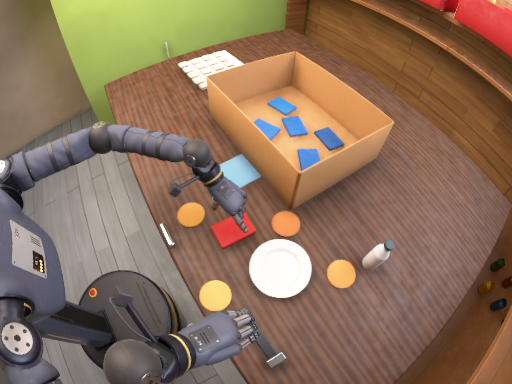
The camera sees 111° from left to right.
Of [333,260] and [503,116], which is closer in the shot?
[333,260]

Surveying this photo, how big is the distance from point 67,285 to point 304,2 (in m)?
2.981

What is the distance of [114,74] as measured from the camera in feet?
5.403

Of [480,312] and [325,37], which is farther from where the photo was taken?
[325,37]

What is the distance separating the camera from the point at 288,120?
42.59 inches

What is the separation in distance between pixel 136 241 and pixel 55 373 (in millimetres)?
1309

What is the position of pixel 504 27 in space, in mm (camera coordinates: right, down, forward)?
(1126, -745, 644)

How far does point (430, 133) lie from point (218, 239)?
3.752 feet

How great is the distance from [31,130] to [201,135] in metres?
2.360

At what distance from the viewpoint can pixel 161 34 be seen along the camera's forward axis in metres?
1.632

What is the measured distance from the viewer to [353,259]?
764 mm

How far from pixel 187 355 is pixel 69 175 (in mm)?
2146

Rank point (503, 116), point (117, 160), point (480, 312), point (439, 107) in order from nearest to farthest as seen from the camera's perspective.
point (480, 312), point (503, 116), point (439, 107), point (117, 160)

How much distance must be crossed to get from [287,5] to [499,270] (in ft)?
8.444

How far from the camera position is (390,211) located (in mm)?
863

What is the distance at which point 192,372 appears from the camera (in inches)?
44.33

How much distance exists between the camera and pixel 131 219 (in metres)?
1.623

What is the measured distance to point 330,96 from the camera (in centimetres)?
106.4

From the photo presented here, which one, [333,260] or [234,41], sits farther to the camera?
[234,41]

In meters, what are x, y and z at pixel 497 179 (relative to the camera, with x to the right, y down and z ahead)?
(1.714, -0.089, 1.324)

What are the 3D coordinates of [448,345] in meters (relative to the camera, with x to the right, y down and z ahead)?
(0.838, 0.669, 0.799)

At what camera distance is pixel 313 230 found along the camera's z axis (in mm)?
820

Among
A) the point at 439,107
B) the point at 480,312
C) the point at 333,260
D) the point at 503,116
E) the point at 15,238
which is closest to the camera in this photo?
the point at 15,238
